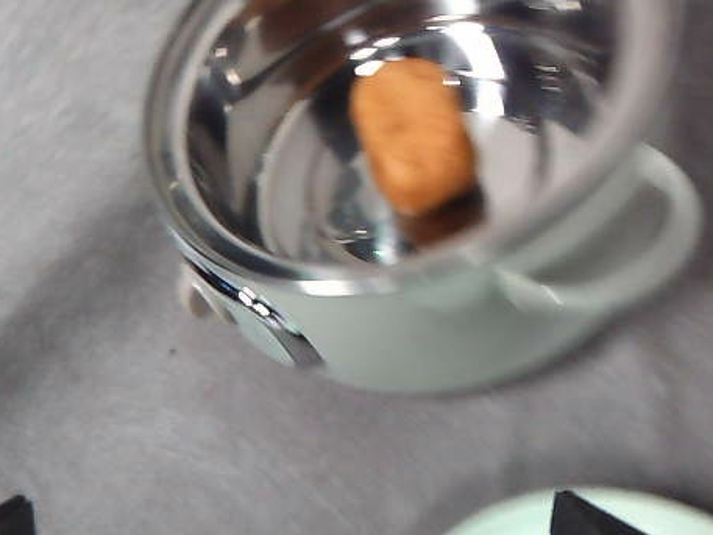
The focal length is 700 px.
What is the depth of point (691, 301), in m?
0.350
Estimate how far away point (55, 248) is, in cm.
54.0
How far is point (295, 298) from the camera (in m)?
0.288
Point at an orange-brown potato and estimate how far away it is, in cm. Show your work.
Pixel: (406, 111)
Endpoints: (366, 153), (462, 116)
Apparent size = √((462 − 366)² + (153 − 116)²) = 103 px
Actual size ≈ 4.8 cm
Distance = focal length × actual size / apparent size = 700 × 4.8 / 103 = 32.6 cm
